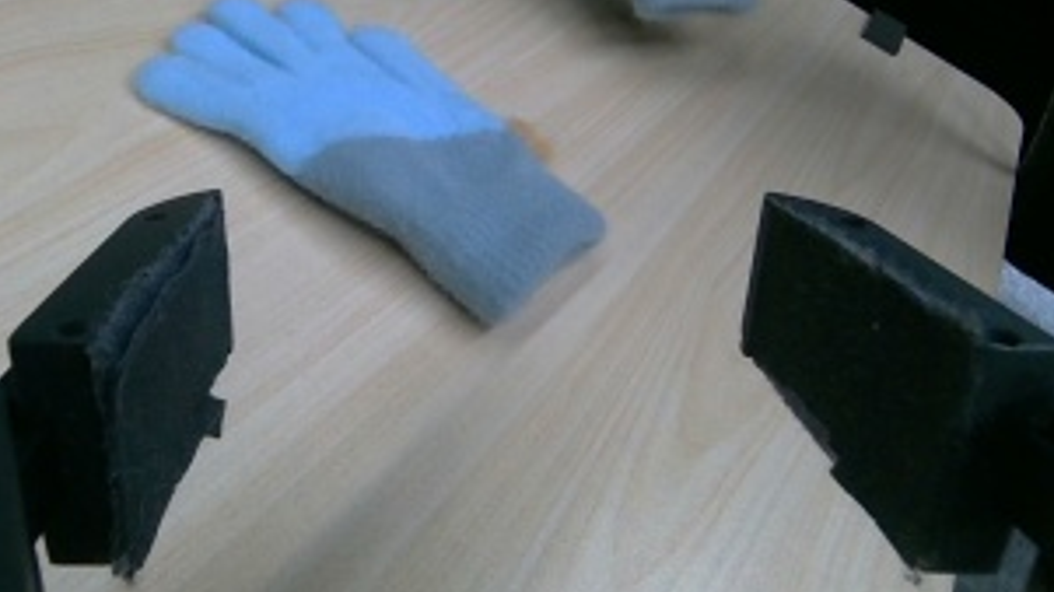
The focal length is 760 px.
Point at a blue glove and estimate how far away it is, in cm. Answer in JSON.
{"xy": [323, 92], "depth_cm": 22.0}
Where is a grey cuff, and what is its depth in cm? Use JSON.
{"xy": [463, 194], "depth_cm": 20.0}
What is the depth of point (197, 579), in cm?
13.5
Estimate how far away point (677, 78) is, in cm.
31.4
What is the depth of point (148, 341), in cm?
7.3
